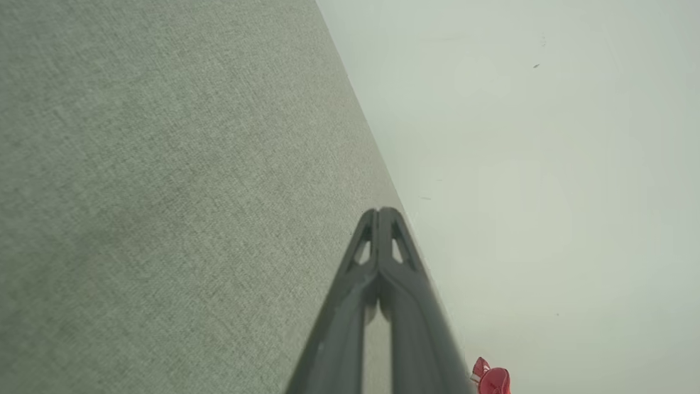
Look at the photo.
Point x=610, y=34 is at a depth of 47.0 centimetres.
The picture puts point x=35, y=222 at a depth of 12.0 centimetres.
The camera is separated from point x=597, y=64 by 49.6 centimetres.
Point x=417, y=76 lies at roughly 56.2 centimetres from the camera.
